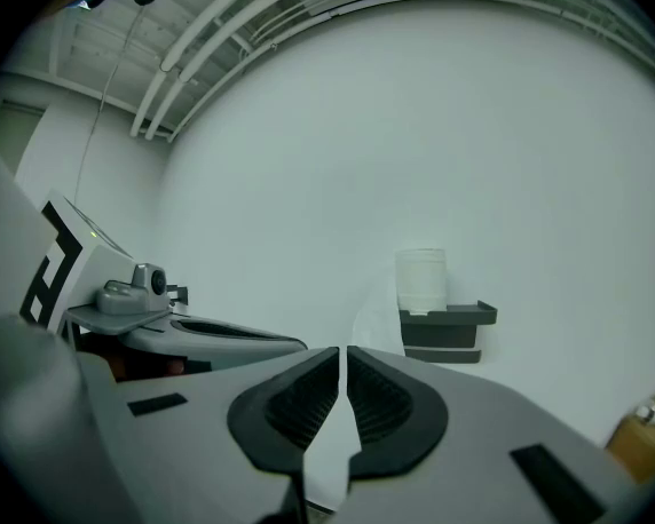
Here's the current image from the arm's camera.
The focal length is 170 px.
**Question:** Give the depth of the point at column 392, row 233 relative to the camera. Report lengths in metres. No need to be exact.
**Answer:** Around 0.35 m

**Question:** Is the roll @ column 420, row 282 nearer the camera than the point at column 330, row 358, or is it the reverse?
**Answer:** The point at column 330, row 358

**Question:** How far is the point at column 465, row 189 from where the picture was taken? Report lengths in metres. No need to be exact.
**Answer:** Around 0.28 m

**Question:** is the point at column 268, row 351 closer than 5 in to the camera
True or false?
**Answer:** True

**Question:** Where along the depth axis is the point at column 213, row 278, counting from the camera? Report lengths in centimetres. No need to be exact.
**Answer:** Around 64 cm

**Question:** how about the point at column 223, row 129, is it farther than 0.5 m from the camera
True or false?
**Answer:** True

